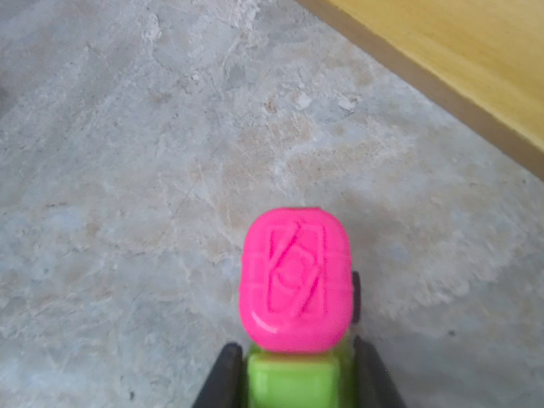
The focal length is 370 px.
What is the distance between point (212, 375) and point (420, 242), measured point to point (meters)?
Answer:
0.069 m
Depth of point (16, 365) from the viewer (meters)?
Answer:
0.123 m
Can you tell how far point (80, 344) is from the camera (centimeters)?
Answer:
12.2 cm
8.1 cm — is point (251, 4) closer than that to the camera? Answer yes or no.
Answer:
No
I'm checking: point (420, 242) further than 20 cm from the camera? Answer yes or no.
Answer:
No
